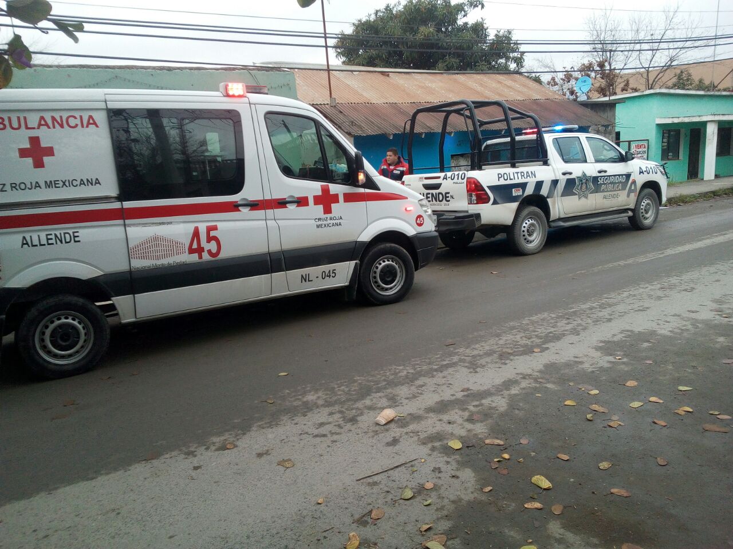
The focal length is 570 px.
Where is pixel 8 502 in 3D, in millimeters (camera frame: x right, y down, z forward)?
(-2037, 1300, 3270)

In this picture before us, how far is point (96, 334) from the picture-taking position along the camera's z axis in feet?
17.4

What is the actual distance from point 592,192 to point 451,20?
19.1 m

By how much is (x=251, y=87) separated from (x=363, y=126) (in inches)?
343

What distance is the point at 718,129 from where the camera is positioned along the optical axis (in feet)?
83.7

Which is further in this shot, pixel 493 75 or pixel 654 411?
pixel 493 75

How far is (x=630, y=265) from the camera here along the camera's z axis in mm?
8398

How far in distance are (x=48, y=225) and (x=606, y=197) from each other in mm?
9353

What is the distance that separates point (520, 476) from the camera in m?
3.24

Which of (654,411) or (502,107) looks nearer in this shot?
(654,411)

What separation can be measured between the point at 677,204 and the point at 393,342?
13712mm

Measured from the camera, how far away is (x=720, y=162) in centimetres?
2569

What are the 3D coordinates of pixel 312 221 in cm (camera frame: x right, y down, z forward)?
(-60, -59, 637)

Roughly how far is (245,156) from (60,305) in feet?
7.33

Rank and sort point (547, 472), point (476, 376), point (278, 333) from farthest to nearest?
point (278, 333), point (476, 376), point (547, 472)

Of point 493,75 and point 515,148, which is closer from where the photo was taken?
point 515,148

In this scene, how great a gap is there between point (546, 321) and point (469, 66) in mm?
24184

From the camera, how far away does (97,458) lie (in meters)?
3.73

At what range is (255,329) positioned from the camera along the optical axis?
6.47 meters

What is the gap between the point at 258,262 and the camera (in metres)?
6.03

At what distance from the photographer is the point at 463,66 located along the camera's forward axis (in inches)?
1085

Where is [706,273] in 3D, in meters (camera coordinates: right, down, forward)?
(4.47, -0.01, 7.54)

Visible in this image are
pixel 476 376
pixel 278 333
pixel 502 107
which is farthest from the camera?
pixel 502 107
